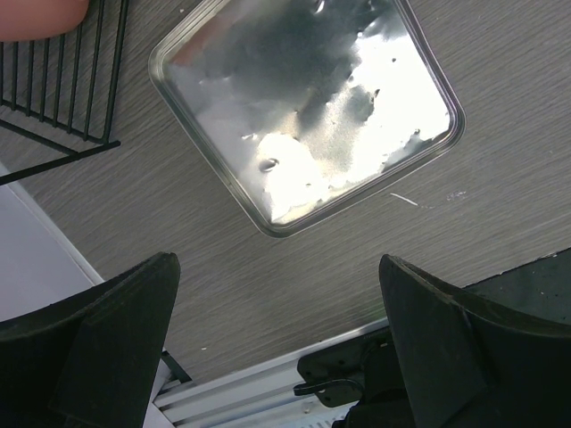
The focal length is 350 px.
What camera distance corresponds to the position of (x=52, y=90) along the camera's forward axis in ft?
0.98

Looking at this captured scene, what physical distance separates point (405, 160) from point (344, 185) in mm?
52

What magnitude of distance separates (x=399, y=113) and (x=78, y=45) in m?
0.26

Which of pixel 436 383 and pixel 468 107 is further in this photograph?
pixel 468 107

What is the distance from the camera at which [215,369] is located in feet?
1.34

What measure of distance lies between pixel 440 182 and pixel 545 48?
109mm

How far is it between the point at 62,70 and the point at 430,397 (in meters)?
0.35

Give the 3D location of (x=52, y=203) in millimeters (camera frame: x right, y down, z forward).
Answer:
(-241, -13, 356)

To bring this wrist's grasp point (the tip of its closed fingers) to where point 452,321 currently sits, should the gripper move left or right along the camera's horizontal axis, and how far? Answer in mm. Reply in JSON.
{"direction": "right", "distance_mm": 45}

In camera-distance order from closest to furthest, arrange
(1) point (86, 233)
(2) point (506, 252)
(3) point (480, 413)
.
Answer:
1. (3) point (480, 413)
2. (2) point (506, 252)
3. (1) point (86, 233)

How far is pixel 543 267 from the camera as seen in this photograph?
28.7 cm

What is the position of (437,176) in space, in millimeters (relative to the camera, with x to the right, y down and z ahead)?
(119, -31, 276)

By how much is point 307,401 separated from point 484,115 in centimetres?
34.1

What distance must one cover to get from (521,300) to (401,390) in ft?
0.43

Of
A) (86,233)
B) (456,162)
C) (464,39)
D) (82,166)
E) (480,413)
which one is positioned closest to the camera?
(480,413)

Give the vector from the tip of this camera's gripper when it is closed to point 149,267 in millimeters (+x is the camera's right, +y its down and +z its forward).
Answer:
(-44, 0, -30)

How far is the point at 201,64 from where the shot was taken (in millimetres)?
273

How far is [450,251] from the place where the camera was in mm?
298

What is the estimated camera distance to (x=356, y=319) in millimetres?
344

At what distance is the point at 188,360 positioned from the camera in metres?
0.41

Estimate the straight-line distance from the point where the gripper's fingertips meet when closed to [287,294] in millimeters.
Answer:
206

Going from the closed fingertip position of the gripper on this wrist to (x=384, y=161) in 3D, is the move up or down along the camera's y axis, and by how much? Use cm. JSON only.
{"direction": "up", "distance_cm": 6.1}

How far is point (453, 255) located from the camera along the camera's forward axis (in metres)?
0.30

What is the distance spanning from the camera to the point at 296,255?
1.074 feet

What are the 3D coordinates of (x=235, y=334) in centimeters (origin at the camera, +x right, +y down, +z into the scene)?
(-5.5, 12.9, 38.0)

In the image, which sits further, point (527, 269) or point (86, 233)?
point (86, 233)

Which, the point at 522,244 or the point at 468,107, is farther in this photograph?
the point at 522,244
